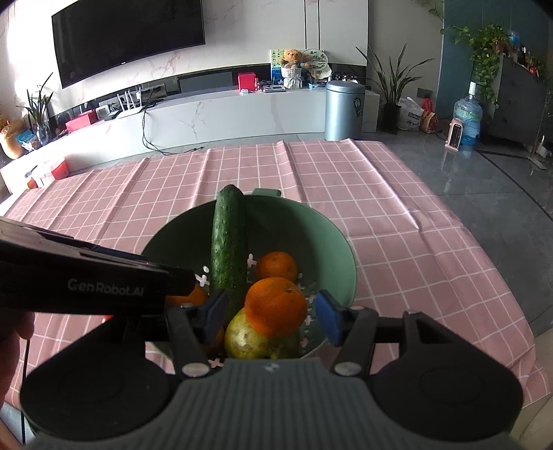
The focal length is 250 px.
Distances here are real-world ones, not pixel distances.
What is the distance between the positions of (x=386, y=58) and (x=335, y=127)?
2.939 feet

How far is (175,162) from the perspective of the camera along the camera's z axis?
1.808 ft

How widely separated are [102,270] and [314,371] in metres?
0.07

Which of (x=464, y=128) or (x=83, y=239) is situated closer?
(x=83, y=239)

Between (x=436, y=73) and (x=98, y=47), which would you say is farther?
(x=436, y=73)

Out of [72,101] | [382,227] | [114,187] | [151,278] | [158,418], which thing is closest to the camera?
[158,418]

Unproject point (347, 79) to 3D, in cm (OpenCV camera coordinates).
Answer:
(55.7, -113.8, 161.5)

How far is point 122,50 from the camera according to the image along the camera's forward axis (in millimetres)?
1233

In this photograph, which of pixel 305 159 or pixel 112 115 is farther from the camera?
pixel 112 115

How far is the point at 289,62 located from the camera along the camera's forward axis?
59.34 inches

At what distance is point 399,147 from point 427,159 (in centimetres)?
22.1

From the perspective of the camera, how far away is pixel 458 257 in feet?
0.98

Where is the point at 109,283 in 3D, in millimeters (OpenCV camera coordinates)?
(-59, 18, 79)

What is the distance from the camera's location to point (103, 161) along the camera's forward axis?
161.1 centimetres

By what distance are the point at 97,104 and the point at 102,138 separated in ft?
1.29

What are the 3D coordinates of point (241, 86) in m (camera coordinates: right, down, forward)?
(-0.218, -1.022, 1.587)

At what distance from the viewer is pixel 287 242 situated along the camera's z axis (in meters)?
0.29

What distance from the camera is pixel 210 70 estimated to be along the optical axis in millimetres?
1593

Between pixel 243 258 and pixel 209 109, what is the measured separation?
1.58 m

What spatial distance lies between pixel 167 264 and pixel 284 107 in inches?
62.87

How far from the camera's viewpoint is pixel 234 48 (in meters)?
1.47

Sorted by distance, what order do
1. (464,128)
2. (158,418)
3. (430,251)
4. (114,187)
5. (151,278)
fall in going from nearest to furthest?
(158,418) → (151,278) → (430,251) → (114,187) → (464,128)

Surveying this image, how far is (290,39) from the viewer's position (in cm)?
145.8
